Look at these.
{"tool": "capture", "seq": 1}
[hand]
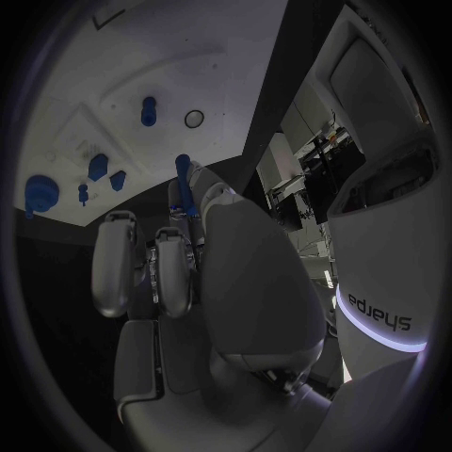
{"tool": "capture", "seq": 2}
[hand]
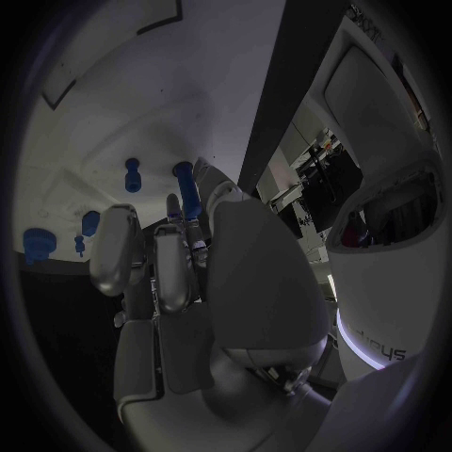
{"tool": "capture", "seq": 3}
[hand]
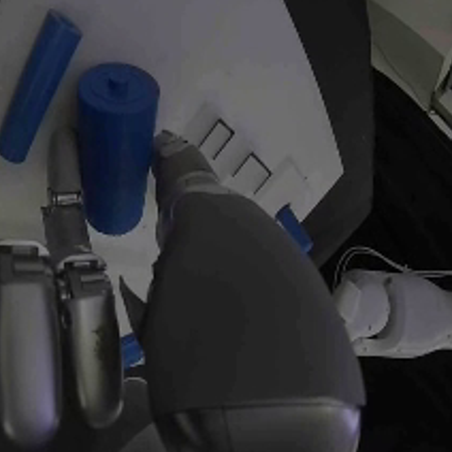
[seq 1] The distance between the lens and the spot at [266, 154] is 129.2 cm.
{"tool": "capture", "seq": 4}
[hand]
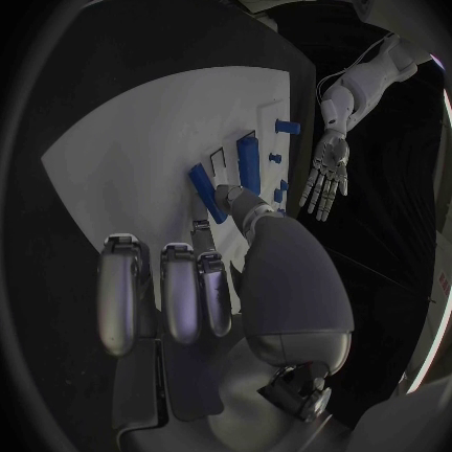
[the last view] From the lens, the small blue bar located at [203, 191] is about 13.3 cm away.
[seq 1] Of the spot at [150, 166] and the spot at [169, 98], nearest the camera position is the spot at [169, 98].
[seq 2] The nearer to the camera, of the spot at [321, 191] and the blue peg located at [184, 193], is the blue peg located at [184, 193].
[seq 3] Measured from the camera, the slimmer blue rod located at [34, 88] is 8.2 cm away.
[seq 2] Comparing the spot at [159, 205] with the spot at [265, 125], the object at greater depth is the spot at [159, 205].
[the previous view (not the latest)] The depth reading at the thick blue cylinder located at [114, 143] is 10.0 cm.
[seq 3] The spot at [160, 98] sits 13.9 cm from the camera.
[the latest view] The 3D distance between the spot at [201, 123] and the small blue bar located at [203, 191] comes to 5.6 cm.
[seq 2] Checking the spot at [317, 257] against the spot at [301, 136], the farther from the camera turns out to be the spot at [317, 257].
